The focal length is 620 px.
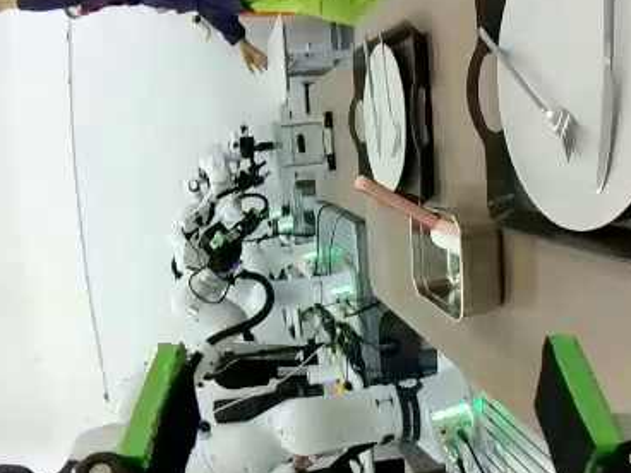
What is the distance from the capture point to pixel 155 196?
4.48 metres

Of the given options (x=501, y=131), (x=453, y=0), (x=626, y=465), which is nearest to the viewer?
(x=626, y=465)

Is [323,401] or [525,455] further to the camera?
[323,401]

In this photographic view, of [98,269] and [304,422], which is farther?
[98,269]

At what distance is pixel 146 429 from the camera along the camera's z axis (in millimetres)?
111

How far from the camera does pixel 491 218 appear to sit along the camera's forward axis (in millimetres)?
689

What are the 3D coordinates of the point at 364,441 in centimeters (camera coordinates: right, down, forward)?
(8.7, 39.2, 114.8)

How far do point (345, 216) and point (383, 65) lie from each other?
58.38 inches

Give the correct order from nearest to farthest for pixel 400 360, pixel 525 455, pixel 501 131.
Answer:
pixel 501 131 → pixel 525 455 → pixel 400 360

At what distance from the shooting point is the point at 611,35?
0.43 m

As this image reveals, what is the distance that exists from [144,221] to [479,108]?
13.284 ft

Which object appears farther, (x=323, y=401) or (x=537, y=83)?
(x=323, y=401)

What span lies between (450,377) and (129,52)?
392.5 centimetres

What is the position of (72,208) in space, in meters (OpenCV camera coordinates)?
(-1.798, -0.186, 4.379)

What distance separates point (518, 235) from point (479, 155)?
13.0 cm

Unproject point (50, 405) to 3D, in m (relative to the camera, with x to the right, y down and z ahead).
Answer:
(-2.070, 1.324, 4.448)

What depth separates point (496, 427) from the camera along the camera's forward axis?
109.3 cm

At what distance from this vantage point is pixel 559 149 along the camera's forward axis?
1.730 ft

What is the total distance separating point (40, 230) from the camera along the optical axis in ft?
14.25

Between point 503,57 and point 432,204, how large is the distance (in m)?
0.33

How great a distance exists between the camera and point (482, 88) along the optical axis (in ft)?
2.27

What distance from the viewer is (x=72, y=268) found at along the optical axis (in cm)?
441.0

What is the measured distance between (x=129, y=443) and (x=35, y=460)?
5204 millimetres
